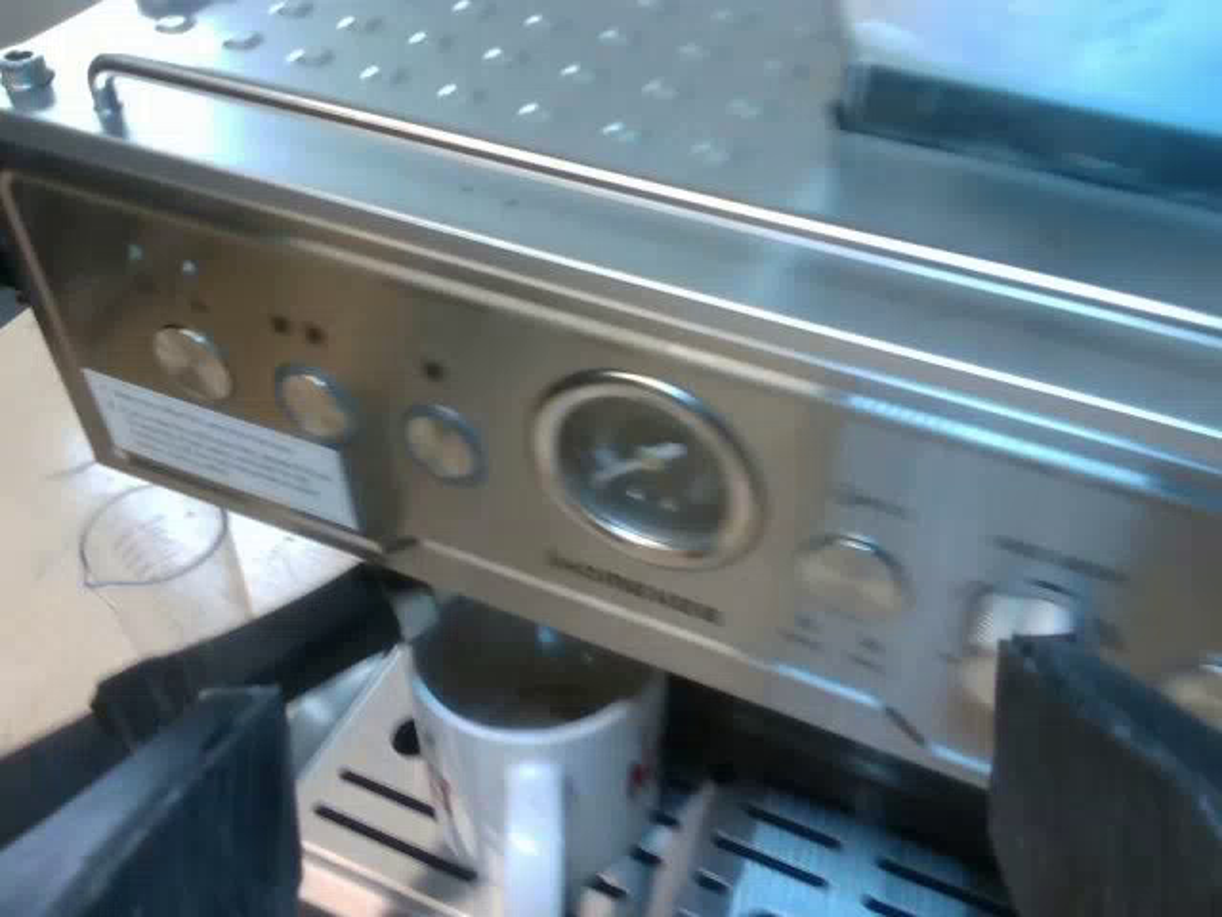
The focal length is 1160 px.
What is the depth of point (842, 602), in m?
0.214
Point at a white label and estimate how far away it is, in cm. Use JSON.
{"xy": [243, 457], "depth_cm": 26.5}
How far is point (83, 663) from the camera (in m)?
0.523
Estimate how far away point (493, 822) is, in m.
0.359
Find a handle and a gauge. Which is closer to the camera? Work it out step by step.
Handle: pixel (537, 784), depth ≈ 32.9 cm
Gauge: pixel (638, 459), depth ≈ 21.6 cm
Comparison: 21.6 < 32.9
Closer to the camera: gauge
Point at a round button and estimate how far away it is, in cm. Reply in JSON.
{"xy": [184, 352], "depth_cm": 24.7}
